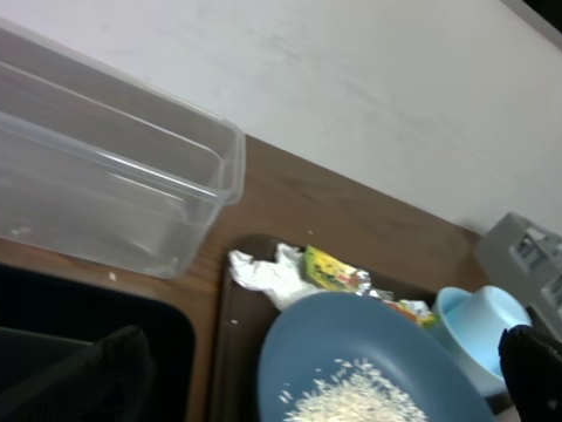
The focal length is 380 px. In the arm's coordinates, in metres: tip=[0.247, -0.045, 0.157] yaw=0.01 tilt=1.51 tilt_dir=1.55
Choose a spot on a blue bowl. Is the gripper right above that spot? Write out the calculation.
Blue bowl: at (337, 326)
Going straight down, the gripper lands: below the image
Gap right in the image ≈ 0.093 m
Gap up in the image ≈ 0.157 m
Image right, in the arm's axes = (cos(yaw), sin(yaw)) = (cos(0.01), sin(0.01)) = (1.000, 0.010)
Image up, in the arm's axes = (-sin(yaw), cos(yaw)) = (-0.010, 1.000)
Move = gap right × image right + gap up × image up = 0.093 × (1.000, 0.010) + 0.157 × (-0.010, 1.000) = (0.091, 0.158) m
Goal = tip + move = (0.247, -0.045) + (0.091, 0.158) = (0.338, 0.113) m
Distance to move = √(0.091² + 0.158²) = 0.182 m
Lined up (within 0.02 m)? 0.182 ≥ 0.02, so no
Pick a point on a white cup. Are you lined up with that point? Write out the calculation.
White cup: at (491, 312)
Going straight down, the gripper lands: below the image
Gap right in the image ≈ 0.238 m
Gap up in the image ≈ 0.205 m
Image right, in the arm's axes = (cos(yaw), sin(yaw)) = (cos(0.01), sin(0.01)) = (1.000, 0.010)
Image up, in the arm's axes = (-sin(yaw), cos(yaw)) = (-0.010, 1.000)
Move = gap right × image right + gap up × image up = 0.238 × (1.000, 0.010) + 0.205 × (-0.010, 1.000) = (0.236, 0.207) m
Goal = tip + move = (0.247, -0.045) + (0.236, 0.207) = (0.483, 0.162) m
Distance to move = √(0.236² + 0.207²) = 0.314 m
Lined up (within 0.02 m)? 0.314 ≥ 0.02, so no
